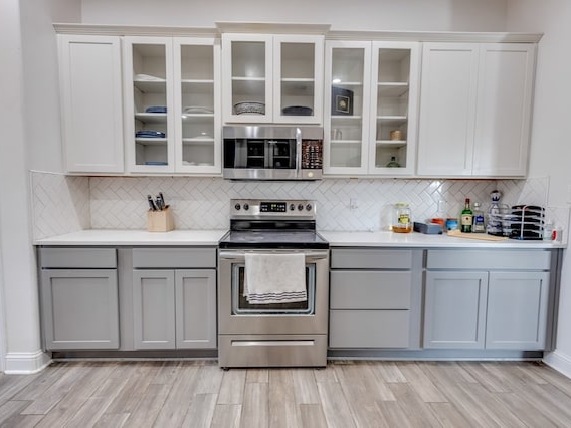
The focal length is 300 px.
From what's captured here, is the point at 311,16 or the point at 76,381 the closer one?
the point at 76,381

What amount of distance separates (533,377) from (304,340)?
5.35 feet

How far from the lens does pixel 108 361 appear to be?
2259mm

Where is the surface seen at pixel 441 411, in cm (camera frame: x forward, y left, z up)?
(183, -92, -117)

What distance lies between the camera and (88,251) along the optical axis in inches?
83.8

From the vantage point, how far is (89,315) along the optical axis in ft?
7.09

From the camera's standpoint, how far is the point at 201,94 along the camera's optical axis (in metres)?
2.53

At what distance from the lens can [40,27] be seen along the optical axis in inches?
84.1

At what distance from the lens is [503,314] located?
7.55 ft

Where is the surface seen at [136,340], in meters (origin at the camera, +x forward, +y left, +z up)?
(2.20, 1.10, -0.92)

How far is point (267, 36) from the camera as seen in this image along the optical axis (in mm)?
2339

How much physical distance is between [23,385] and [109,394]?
0.61m

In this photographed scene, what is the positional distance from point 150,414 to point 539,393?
2438mm

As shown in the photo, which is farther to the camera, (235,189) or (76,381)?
(235,189)

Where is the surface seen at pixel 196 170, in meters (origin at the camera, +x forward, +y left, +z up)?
(2.49, 0.74, 0.36)

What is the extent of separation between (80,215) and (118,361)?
126 centimetres

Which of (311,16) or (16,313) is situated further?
(311,16)

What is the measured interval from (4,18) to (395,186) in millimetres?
3180

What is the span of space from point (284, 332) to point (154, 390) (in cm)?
92

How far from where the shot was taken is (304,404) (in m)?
1.85

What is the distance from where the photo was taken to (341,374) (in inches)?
85.2
